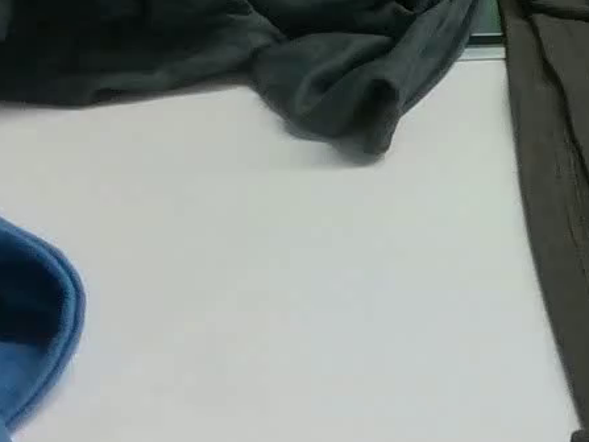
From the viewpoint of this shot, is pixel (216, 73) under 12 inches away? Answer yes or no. No
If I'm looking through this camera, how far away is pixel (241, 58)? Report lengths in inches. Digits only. 21.1
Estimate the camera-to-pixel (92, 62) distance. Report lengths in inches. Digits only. 20.8
